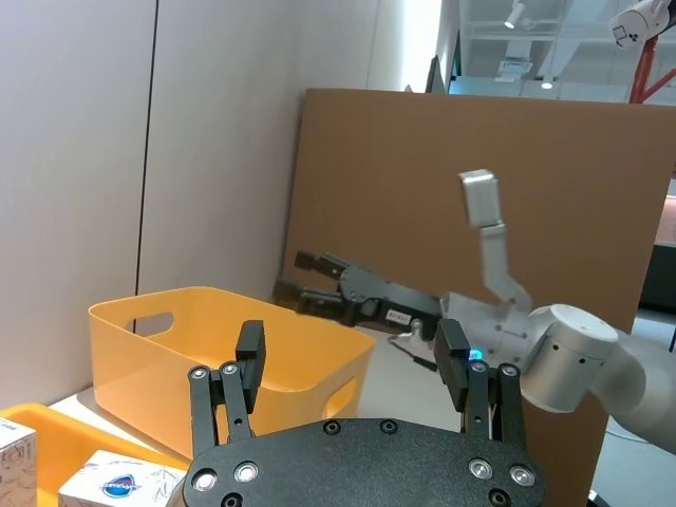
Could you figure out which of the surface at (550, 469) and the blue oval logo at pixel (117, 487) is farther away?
the surface at (550, 469)
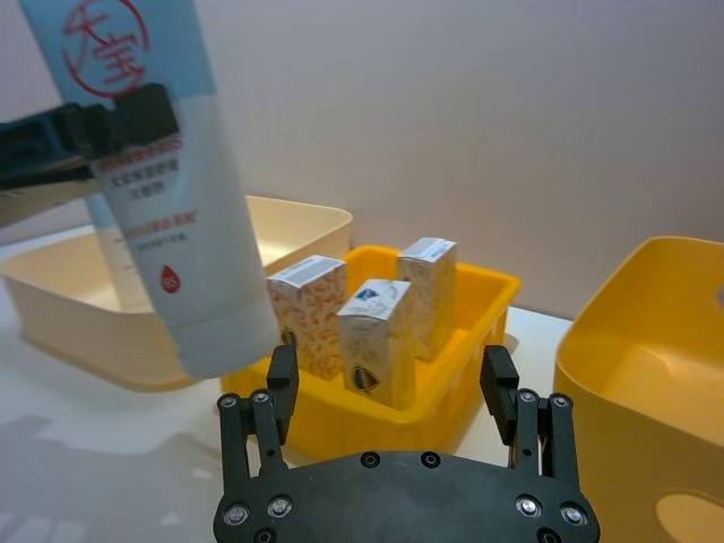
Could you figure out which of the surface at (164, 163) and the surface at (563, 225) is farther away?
the surface at (563, 225)
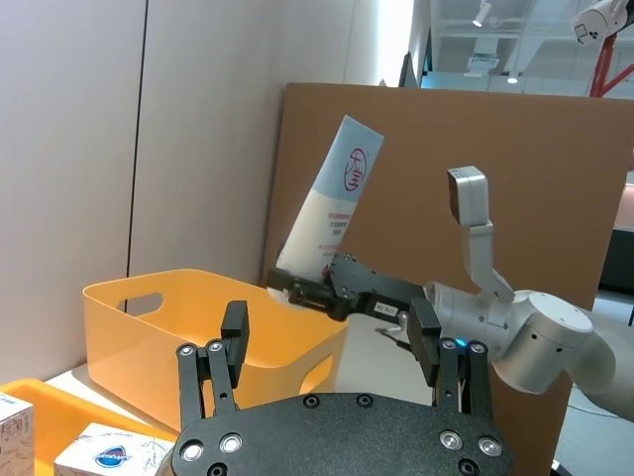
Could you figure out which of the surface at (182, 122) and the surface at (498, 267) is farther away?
the surface at (498, 267)
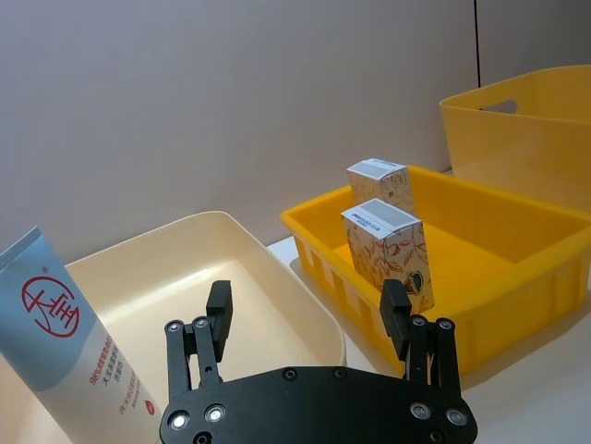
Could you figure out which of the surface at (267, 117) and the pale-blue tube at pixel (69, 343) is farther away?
the surface at (267, 117)
